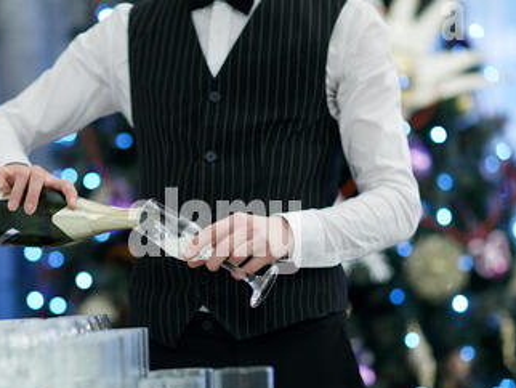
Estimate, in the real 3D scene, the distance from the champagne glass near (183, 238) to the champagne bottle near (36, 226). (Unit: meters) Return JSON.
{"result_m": 0.27}
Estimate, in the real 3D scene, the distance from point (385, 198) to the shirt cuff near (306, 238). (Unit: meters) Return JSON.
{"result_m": 0.20}
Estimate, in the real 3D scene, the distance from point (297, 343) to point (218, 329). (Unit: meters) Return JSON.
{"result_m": 0.13}
